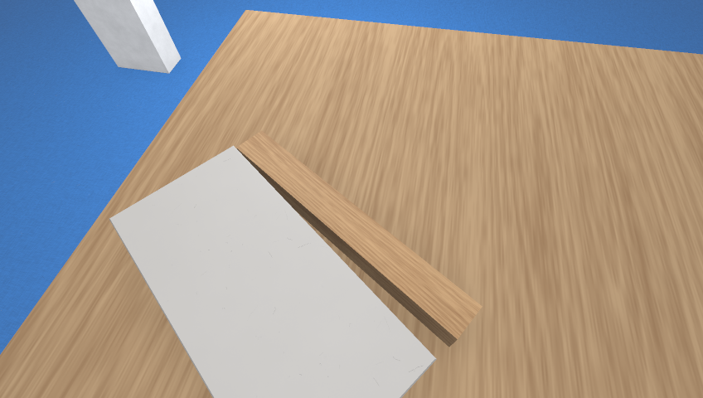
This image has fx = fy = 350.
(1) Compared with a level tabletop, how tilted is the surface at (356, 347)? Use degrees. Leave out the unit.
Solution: 0
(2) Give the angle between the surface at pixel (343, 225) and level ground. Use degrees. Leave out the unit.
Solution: 0
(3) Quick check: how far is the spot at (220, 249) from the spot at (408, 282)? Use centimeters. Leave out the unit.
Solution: 13.5
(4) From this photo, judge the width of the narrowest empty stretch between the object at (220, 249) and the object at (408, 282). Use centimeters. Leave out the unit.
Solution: 0.5
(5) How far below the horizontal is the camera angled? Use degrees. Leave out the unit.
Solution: 56
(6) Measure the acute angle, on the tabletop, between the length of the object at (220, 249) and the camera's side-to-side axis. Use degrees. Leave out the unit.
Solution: 48
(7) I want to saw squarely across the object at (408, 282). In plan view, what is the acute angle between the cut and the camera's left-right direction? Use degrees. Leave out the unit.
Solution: 44
